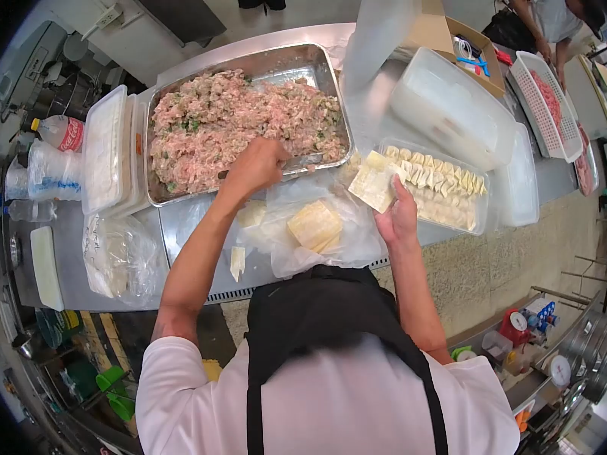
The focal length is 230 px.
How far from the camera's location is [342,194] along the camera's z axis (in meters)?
0.50

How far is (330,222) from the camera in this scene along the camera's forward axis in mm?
477

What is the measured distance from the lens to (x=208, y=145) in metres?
0.46

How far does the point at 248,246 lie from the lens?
0.52 m

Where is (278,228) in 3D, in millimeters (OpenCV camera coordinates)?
(-53, 2, 502)

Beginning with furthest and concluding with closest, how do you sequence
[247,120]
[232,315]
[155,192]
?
[232,315] > [155,192] > [247,120]

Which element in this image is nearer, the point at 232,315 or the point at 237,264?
the point at 237,264

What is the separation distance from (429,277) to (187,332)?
1.60 meters

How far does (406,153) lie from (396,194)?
167 mm

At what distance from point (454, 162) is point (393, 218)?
0.900ft

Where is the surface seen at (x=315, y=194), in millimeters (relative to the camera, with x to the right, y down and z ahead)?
(26, -73, 508)

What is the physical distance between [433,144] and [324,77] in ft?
1.00

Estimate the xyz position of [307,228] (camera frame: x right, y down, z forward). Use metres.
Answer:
(0.008, 0.003, 0.478)

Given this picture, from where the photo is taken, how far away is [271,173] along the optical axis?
13.18 inches

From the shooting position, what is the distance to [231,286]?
0.54 metres

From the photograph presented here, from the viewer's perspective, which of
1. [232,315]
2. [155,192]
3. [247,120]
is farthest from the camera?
[232,315]

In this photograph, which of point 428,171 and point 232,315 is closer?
point 428,171

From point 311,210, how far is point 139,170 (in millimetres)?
445

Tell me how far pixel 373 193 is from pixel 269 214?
227mm

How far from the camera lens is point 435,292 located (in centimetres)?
144.5

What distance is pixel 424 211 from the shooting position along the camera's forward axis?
48.7 centimetres

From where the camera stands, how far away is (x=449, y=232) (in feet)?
1.67

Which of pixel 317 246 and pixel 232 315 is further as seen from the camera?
pixel 232 315
